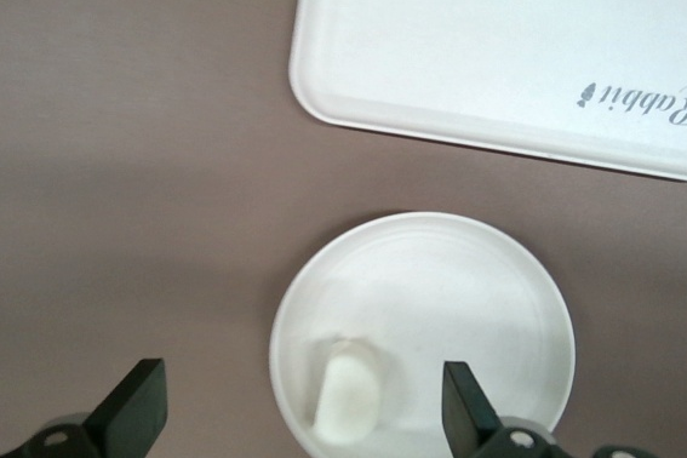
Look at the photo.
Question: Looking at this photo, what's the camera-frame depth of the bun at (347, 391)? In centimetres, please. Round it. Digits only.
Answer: 31

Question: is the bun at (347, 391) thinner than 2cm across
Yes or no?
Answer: no

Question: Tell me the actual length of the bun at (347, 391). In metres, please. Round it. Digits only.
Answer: 0.07

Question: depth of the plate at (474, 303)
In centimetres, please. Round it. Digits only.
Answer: 32

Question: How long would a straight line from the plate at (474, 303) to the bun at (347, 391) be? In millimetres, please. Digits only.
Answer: 105

